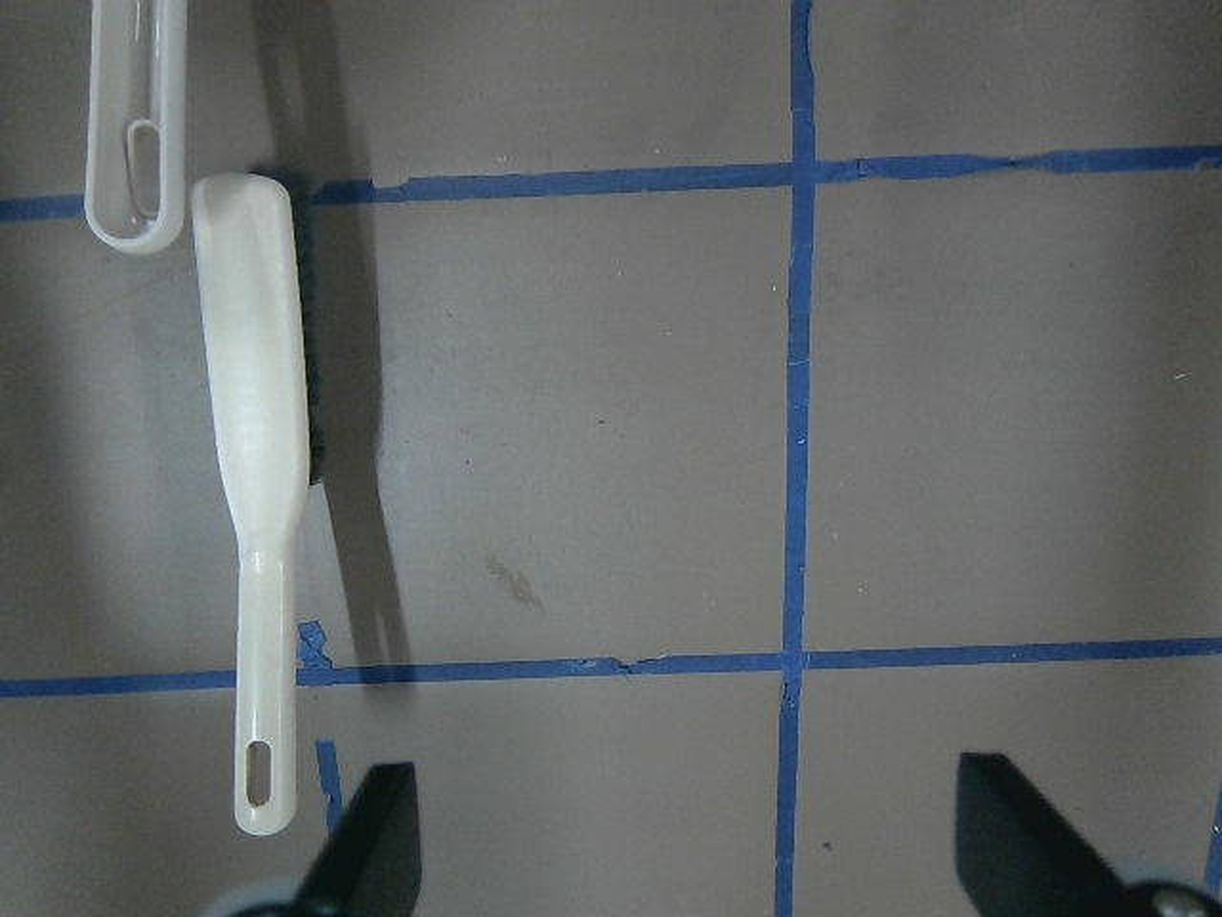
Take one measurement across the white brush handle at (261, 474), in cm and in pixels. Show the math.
Real size: about 26.7 cm
Endpoints: (240, 175), (286, 823)
Size in the image = sqrt((286 - 240)^2 + (823 - 175)^2) = 650 px
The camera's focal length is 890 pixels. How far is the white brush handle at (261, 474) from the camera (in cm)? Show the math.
Distance from the camera = focal length * real size / size in the image = 890 * 26.7 / 650 = 36.6 cm
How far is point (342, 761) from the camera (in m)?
0.473
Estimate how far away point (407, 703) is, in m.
0.464
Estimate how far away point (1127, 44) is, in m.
0.375
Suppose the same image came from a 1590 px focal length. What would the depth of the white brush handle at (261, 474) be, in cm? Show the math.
Distance from the camera = focal length * real size / size in the image = 1590 * 26.7 / 650 = 65.3 cm
